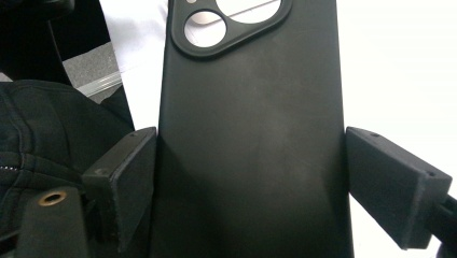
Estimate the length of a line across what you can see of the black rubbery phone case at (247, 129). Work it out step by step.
Actual span: about 6.9 cm
Edges: (158, 129), (343, 129)
Span in the image = 343 - 158 = 185 px
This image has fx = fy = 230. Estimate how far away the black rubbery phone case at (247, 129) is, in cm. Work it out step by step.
Distance = focal length * actual span / span in the image = 230 * 6.9 / 185 = 8.6 cm
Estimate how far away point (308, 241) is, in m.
0.08
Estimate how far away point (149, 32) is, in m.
0.34
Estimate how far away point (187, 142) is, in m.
0.08
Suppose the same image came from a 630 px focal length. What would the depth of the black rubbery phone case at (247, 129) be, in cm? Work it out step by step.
Distance = focal length * actual span / span in the image = 630 * 6.9 / 185 = 23.5 cm
